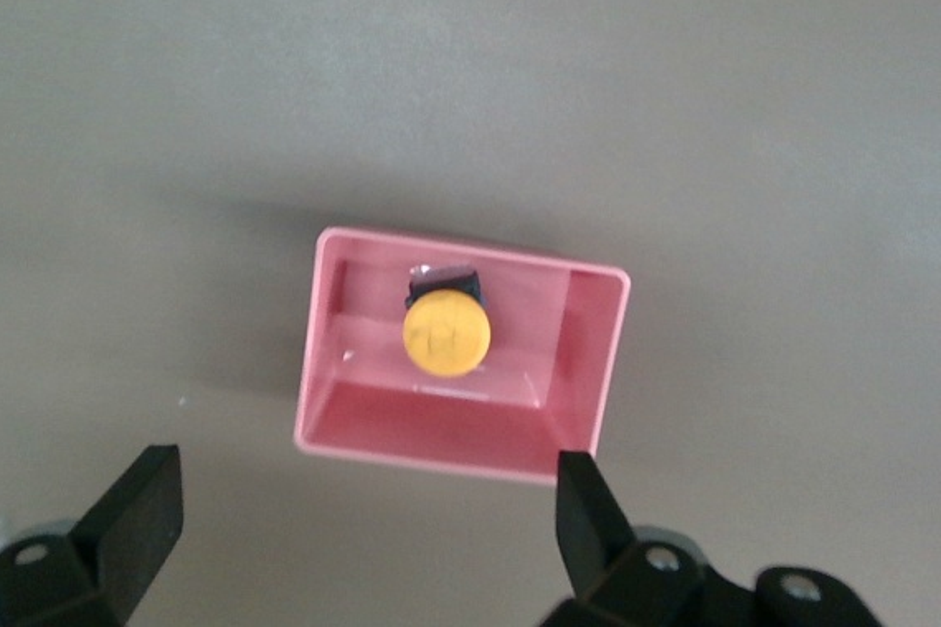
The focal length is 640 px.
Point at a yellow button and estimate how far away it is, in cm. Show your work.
Location: (448, 325)
Edges: (446, 289), (446, 377)
Span in the image = 377 − 289 = 88 px
True span ≈ 3.8 cm
Distance from the camera = focal length × true span / span in the image = 640 × 3.8 / 88 = 27.6 cm
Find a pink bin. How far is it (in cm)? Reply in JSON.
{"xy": [499, 421], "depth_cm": 35.4}
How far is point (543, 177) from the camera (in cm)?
35.4
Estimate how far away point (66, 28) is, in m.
0.337
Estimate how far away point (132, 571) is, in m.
0.124
